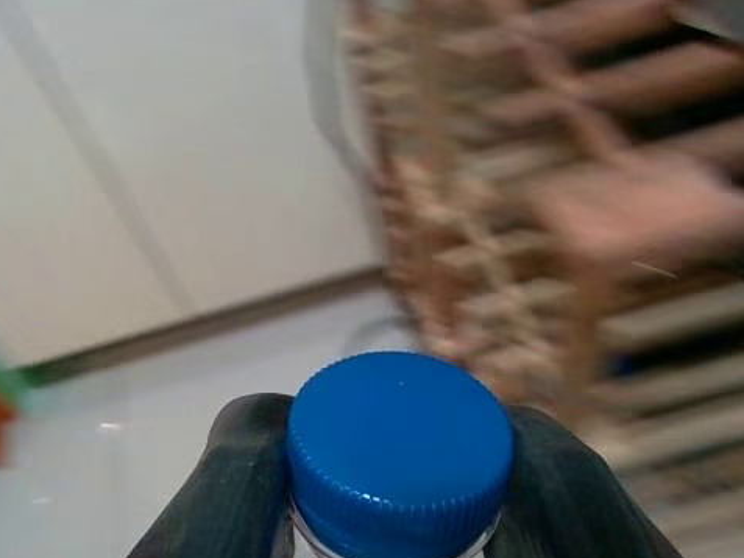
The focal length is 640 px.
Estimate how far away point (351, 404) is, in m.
0.081
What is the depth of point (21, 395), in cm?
93.6
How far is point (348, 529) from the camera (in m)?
0.074
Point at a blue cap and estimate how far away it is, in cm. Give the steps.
Pixel: (400, 444)
Edge pixels: (290, 462), (510, 462)
Span in pixels = 510 − 290 = 220 px
Actual span ≈ 2.6 cm
Distance = focal length × actual span ÷ span in pixels = 640 × 2.6 ÷ 220 = 7.6 cm
